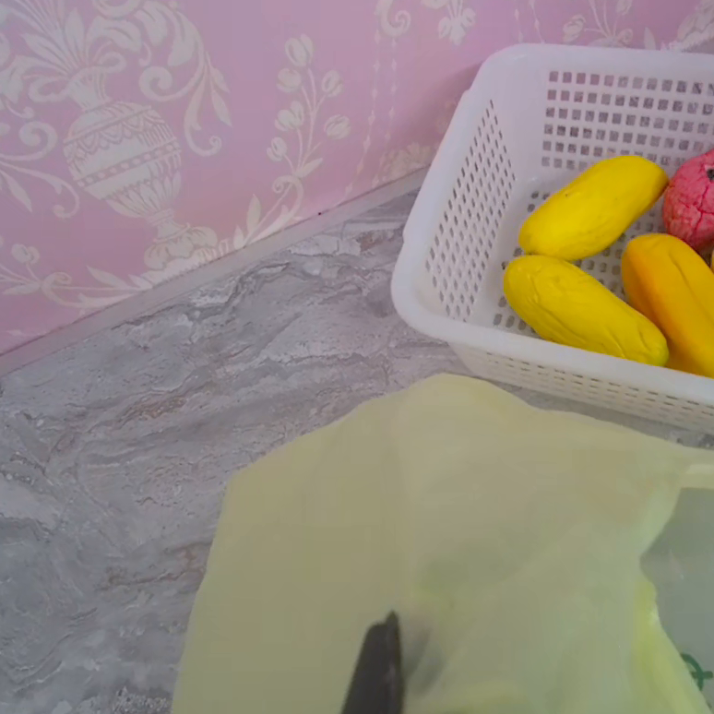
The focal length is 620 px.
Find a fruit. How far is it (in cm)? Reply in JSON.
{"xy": [590, 210], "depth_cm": 45.5}
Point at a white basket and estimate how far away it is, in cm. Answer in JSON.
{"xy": [560, 107], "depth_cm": 48.9}
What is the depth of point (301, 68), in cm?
48.5
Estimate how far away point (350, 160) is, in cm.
56.5
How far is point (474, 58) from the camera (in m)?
0.55
